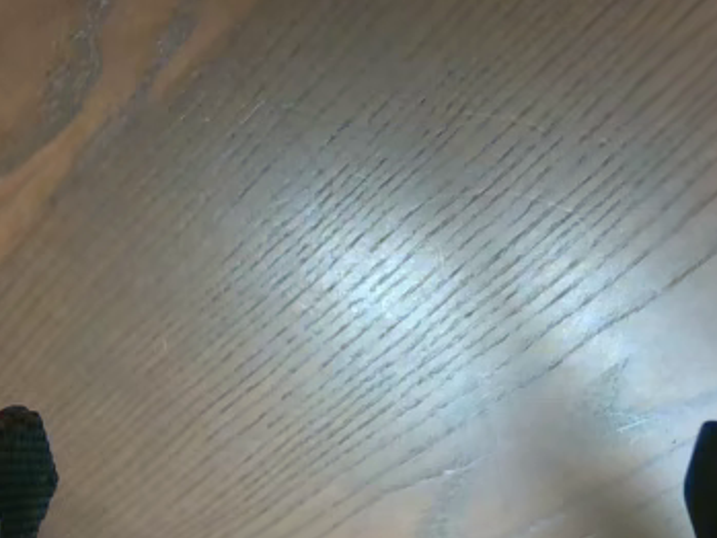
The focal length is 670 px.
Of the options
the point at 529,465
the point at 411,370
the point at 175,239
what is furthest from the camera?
the point at 529,465

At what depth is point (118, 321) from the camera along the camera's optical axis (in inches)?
8.84

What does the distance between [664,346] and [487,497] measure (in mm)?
94

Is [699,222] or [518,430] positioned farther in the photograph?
[518,430]

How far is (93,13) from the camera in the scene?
174 millimetres

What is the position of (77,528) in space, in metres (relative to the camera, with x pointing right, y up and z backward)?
(-0.113, -0.104, -0.274)

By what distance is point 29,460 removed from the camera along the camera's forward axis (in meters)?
0.093

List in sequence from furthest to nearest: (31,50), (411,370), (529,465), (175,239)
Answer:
(529,465) → (411,370) → (175,239) → (31,50)

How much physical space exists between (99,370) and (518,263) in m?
0.149

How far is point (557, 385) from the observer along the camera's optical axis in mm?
250

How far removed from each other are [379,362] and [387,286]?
0.104 ft

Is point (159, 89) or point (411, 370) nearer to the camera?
point (159, 89)

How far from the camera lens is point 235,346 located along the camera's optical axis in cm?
23.2

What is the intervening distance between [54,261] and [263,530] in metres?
0.142

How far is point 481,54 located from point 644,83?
0.050 metres

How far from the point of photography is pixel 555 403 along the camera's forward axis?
0.834 feet

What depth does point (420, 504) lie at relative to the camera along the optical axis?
278 mm

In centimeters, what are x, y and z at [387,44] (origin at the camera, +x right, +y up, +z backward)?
(0.8, 6.3, -18.2)

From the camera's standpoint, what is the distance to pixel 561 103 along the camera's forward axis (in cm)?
19.4

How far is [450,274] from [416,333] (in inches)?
1.02

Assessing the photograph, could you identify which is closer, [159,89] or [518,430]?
[159,89]

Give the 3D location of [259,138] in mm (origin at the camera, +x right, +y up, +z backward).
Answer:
(-29, 38, -194)

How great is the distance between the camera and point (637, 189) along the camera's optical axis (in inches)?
8.26
